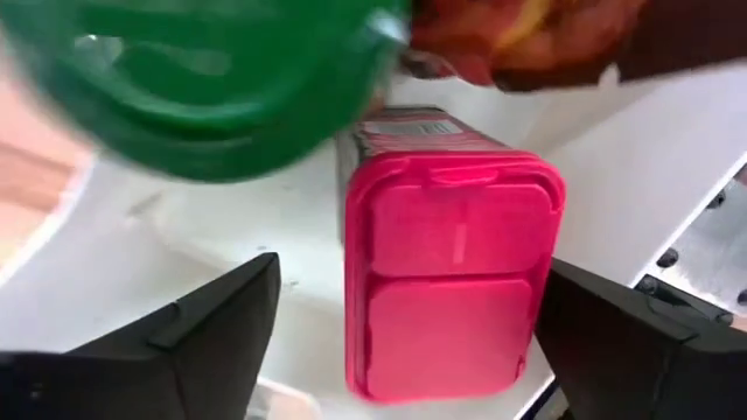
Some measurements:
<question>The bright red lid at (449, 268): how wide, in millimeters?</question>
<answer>Probably around 44 mm.</answer>
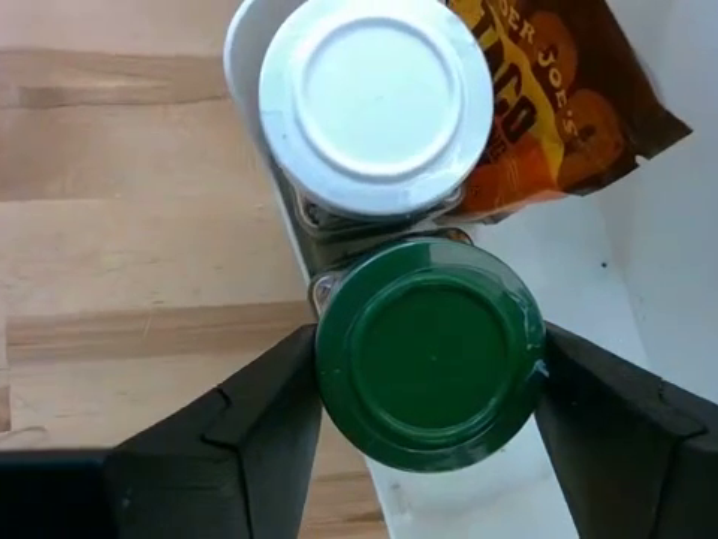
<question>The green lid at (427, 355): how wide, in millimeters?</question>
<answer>Probably around 43 mm.</answer>
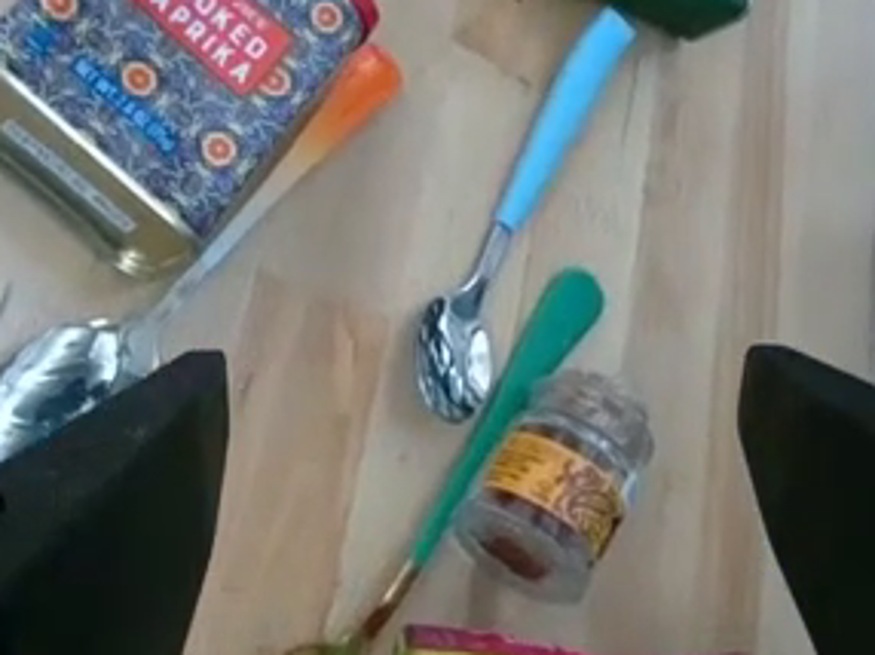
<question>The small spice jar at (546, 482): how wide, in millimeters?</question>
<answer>Probably around 38 mm.</answer>
